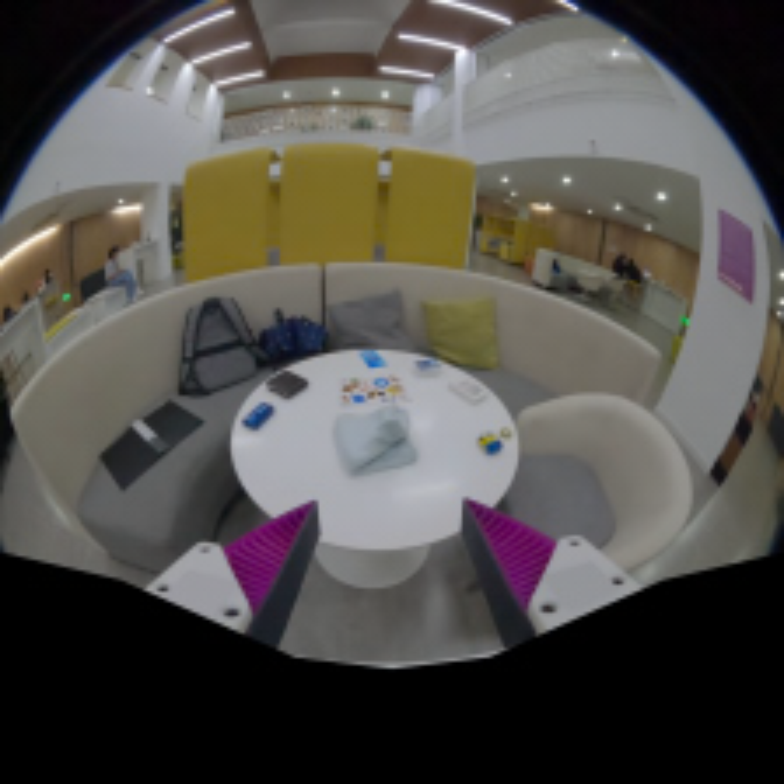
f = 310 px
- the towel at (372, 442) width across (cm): 17.9
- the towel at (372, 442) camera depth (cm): 74.8
